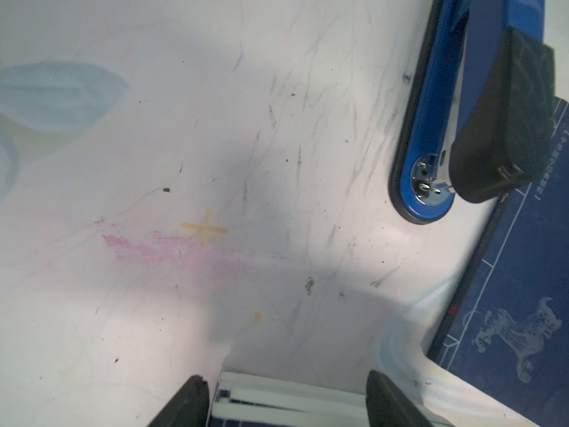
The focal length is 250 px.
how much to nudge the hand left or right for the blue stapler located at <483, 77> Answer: Right: 8.7 centimeters.
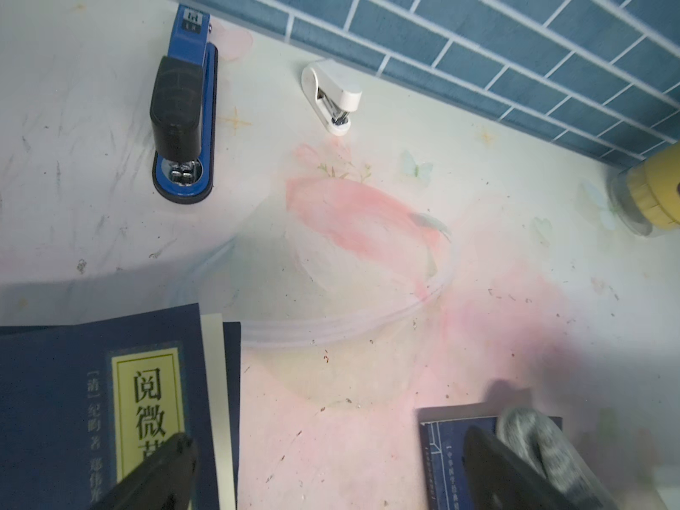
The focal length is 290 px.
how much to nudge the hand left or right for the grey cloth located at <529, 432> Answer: Right: 17.0 centimeters.
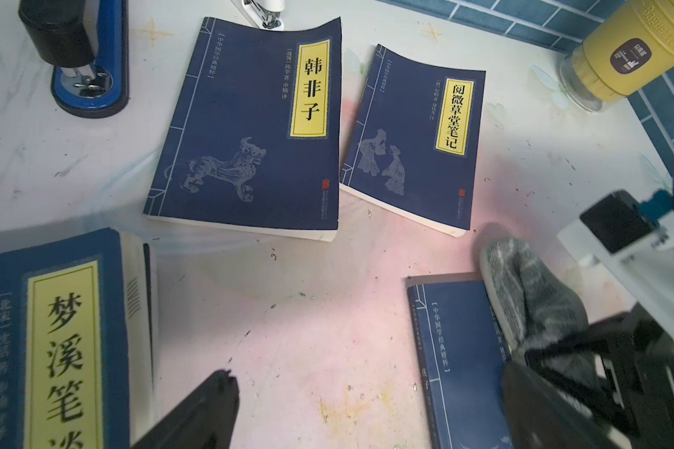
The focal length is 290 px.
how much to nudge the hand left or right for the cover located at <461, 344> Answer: Right: 7.6 centimeters.
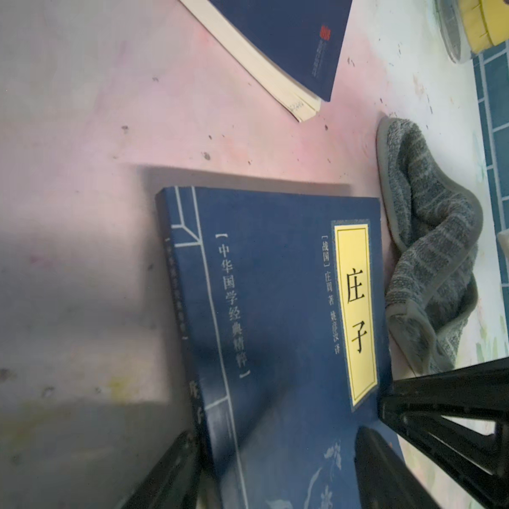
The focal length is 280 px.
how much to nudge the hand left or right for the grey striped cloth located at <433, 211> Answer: Right: 12.1 centimeters.
